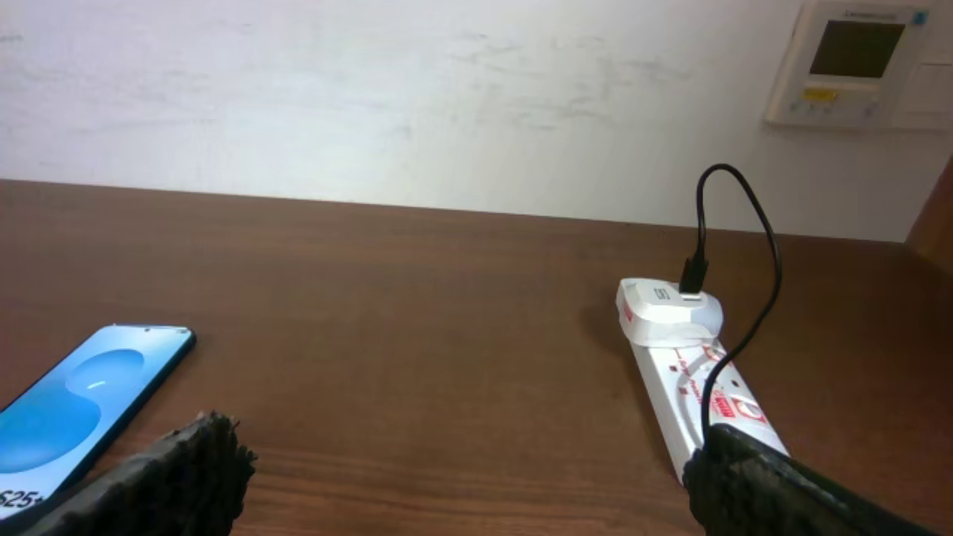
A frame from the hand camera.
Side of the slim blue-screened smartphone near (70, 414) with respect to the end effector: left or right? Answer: To line up with the slim blue-screened smartphone near (70, 414), the gripper must shift left.
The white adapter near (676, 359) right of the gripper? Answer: Yes
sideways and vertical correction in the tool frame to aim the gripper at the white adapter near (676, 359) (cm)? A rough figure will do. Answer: To line the gripper up with the white adapter near (676, 359) in its own frame, it should move 14cm right and 13cm down.
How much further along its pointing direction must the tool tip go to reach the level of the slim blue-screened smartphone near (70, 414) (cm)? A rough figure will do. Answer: Only counting the approach direction, the slim blue-screened smartphone near (70, 414) is forward of the fingertip plane by 16cm.
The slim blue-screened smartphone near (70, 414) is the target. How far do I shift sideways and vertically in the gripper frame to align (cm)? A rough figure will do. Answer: Aligning the claw with the slim blue-screened smartphone near (70, 414) in the gripper's frame takes 25cm left and 13cm down.
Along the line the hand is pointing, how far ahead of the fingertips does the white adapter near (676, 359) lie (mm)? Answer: The white adapter near (676, 359) lies ahead of the gripper tips, along the gripper axis, by 215mm.
